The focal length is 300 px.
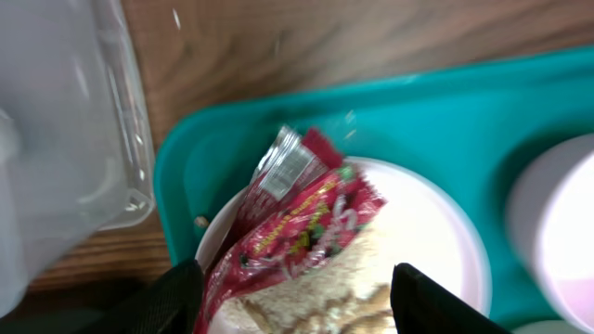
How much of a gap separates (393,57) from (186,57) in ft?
0.417

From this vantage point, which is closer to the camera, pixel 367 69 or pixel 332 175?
pixel 332 175

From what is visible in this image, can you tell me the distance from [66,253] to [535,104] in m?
0.329

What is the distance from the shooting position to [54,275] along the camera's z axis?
218 millimetres

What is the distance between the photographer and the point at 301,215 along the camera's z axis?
6.37 inches

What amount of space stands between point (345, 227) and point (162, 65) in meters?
0.148

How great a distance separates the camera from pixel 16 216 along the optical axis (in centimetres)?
20.4

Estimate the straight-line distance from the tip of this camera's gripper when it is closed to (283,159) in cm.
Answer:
7.6

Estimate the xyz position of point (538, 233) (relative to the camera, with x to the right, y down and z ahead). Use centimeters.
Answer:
(12.6, 3.4, 15.6)

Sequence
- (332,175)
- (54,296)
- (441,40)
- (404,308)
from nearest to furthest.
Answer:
(404,308) → (332,175) → (441,40) → (54,296)

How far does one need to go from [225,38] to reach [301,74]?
51 mm

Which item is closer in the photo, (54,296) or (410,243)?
(410,243)

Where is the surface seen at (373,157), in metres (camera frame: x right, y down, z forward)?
(0.048, -0.007, 0.193)

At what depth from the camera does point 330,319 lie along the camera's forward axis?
0.191 meters

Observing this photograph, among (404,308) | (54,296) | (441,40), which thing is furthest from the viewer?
(54,296)

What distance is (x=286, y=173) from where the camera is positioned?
0.160 metres

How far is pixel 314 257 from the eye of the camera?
0.554 ft

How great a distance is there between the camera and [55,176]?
197mm

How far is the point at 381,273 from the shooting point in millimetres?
195

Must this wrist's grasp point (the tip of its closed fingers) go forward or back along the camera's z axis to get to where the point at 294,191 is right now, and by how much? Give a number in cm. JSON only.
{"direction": "forward", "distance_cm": 6.6}

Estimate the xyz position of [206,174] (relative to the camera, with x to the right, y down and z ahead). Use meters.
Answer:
(-0.060, 0.005, 0.198)

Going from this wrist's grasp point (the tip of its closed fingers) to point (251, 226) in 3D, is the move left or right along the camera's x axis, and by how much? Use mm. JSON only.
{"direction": "left", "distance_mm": 25}

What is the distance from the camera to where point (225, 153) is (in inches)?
7.66

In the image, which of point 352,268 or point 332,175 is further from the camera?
point 352,268

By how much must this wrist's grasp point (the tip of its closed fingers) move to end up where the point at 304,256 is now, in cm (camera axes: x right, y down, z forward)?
(0.5, 1.6, 7.4)

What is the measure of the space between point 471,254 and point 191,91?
20.2 cm

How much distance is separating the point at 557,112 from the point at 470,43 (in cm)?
7.0
